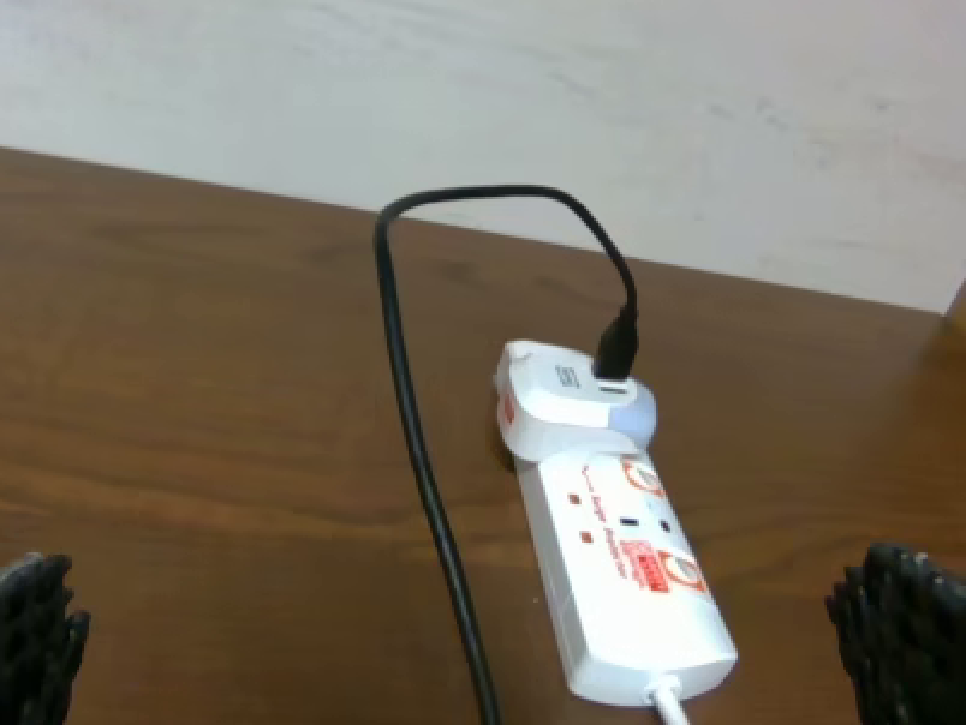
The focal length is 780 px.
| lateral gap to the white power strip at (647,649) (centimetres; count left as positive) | -7 |
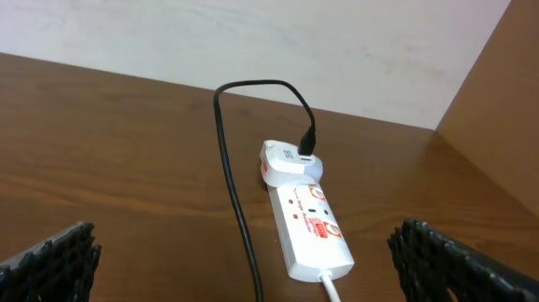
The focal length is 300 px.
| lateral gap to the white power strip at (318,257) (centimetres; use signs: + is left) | -7 |
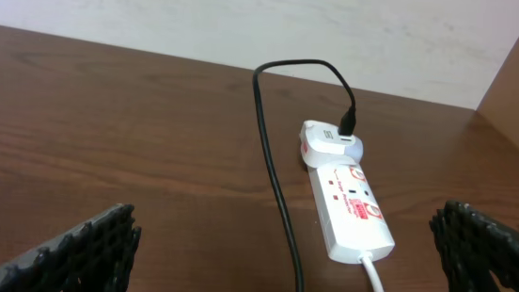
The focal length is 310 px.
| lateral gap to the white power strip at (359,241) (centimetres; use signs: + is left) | -7 |
